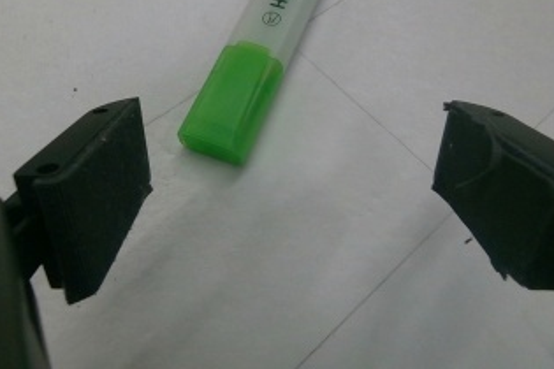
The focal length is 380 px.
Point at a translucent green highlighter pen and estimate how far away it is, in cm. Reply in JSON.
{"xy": [222, 125], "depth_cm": 12.5}
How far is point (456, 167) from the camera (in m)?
0.090
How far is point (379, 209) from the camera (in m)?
0.125
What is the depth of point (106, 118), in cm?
8.6
